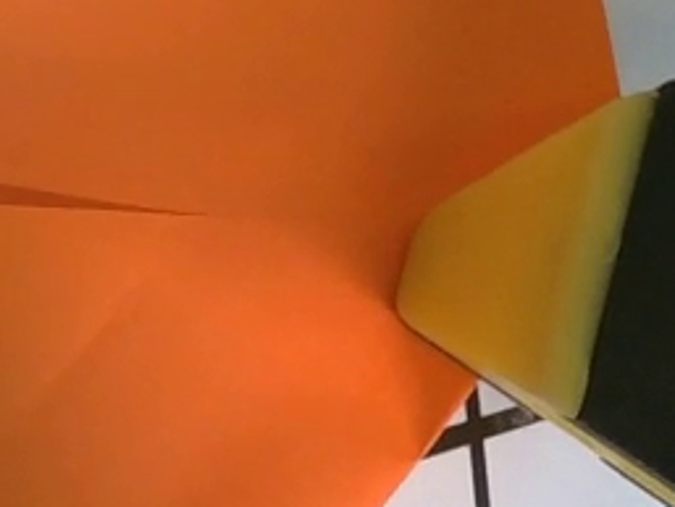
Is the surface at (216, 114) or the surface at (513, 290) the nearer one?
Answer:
the surface at (513, 290)
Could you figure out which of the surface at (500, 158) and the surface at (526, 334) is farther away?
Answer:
the surface at (500, 158)
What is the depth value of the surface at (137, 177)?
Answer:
around 13.4 cm
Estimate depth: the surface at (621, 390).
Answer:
around 10.3 cm
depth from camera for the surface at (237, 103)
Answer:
around 14.6 cm
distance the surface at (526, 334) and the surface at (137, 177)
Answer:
around 5.5 cm
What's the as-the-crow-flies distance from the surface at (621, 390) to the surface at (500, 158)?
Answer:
around 8.7 cm
